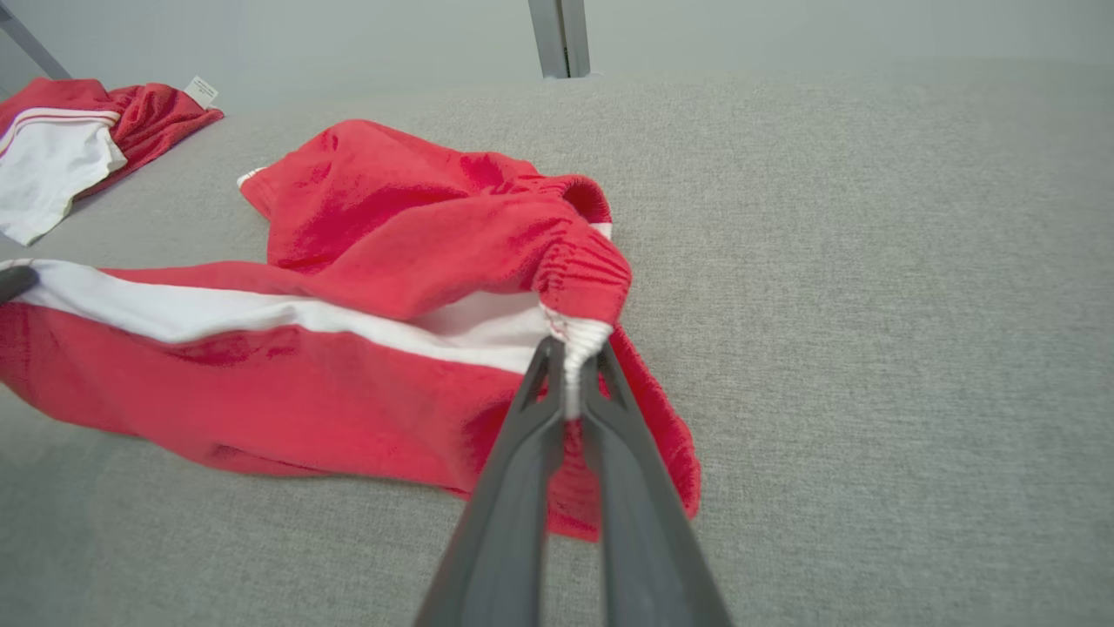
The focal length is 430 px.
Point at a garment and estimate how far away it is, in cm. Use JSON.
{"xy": [331, 360], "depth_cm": 16.1}
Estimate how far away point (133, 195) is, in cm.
36.7
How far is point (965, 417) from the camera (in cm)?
15.6
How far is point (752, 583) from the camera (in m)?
0.142
